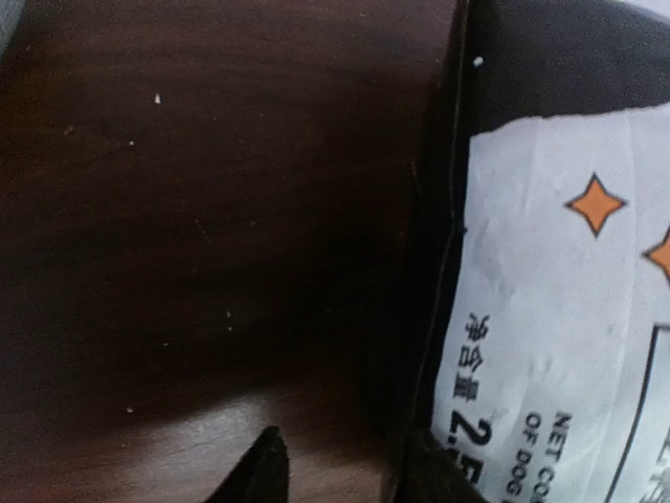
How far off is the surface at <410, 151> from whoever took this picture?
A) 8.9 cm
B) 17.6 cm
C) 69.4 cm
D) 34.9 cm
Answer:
B) 17.6 cm
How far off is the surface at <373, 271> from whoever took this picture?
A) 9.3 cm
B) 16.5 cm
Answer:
B) 16.5 cm
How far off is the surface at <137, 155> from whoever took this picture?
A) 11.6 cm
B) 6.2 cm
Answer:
A) 11.6 cm
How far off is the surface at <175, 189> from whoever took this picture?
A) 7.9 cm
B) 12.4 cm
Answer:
B) 12.4 cm
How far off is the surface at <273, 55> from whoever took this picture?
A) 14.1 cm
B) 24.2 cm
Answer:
A) 14.1 cm
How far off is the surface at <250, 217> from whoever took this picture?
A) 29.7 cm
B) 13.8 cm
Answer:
B) 13.8 cm
